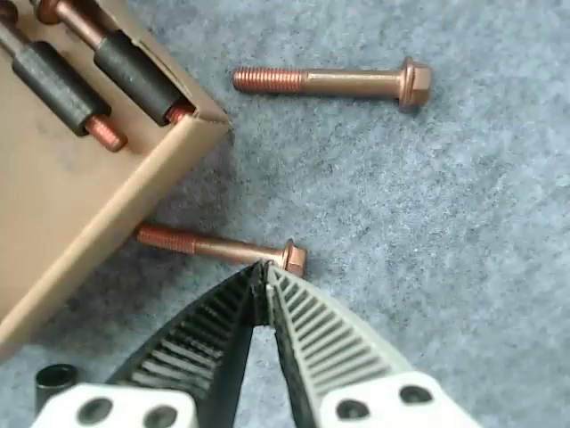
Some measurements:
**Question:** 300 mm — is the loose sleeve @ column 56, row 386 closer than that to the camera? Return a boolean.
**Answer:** True

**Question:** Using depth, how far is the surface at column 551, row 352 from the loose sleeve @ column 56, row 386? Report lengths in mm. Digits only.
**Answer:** 226

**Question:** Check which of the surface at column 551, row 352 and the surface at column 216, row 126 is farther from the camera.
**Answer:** surface at column 551, row 352

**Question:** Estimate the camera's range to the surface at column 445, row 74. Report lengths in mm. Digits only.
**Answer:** 157

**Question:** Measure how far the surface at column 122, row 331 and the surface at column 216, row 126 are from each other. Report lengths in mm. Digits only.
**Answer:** 115

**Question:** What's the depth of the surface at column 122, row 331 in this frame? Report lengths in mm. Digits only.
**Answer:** 194

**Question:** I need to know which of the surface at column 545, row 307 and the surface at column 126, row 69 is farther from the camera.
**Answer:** surface at column 545, row 307

